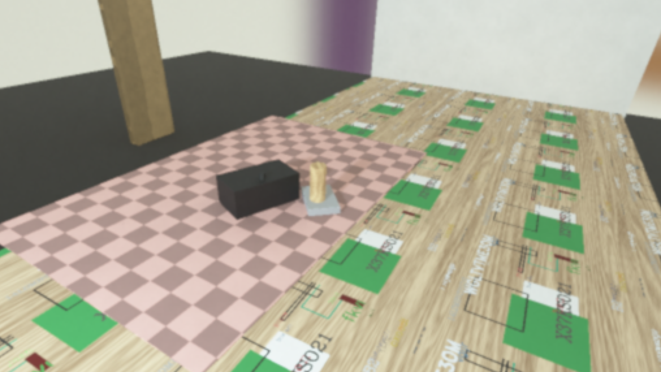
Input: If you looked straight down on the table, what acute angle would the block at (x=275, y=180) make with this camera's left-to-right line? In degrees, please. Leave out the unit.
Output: 38
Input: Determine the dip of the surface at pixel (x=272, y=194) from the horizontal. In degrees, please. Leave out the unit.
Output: 90
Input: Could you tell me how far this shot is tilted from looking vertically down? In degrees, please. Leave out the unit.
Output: 62
